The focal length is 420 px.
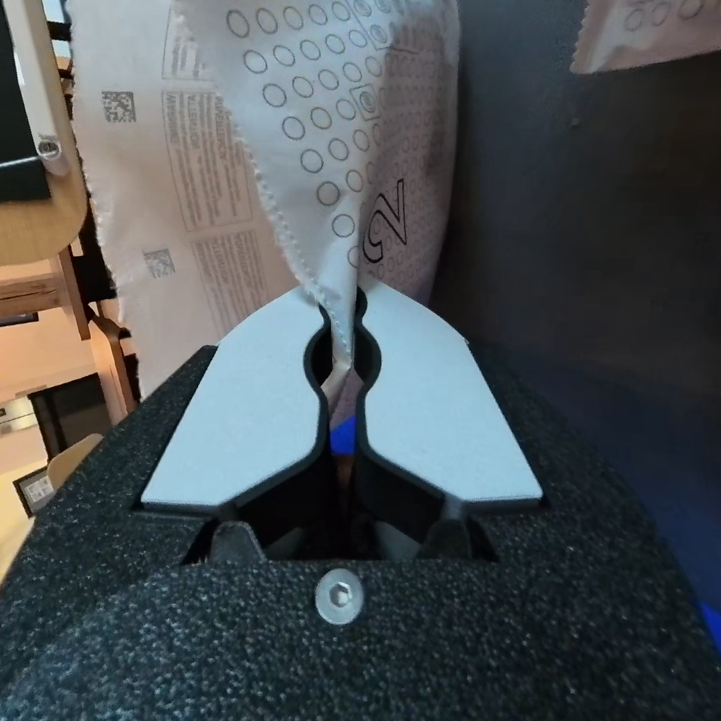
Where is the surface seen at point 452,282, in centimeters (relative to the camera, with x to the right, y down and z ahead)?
(5.1, -4.7, 23.7)

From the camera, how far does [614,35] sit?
0.136 m

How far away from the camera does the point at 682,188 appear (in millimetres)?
147

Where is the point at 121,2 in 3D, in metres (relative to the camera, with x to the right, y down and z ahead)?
(-0.069, -0.103, 0.103)

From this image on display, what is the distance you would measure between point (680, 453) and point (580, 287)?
0.248 ft

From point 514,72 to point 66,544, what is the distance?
21.9 centimetres

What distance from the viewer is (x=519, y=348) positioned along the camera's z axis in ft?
0.718

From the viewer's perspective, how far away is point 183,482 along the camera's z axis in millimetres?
69

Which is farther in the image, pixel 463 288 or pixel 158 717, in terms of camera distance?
pixel 463 288

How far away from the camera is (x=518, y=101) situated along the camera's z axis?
0.176 metres

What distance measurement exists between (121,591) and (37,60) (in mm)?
334

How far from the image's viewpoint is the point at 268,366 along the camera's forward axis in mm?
90

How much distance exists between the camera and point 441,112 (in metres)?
0.148

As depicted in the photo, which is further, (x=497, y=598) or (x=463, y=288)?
(x=463, y=288)

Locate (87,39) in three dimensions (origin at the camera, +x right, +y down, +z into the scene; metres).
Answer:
(-0.083, -0.098, 0.110)

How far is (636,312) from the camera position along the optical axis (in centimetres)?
17.3

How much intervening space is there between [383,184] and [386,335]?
0.055 meters

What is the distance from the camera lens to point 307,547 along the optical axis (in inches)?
8.15

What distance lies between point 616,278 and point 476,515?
0.150m

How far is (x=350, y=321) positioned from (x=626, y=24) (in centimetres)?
14.0
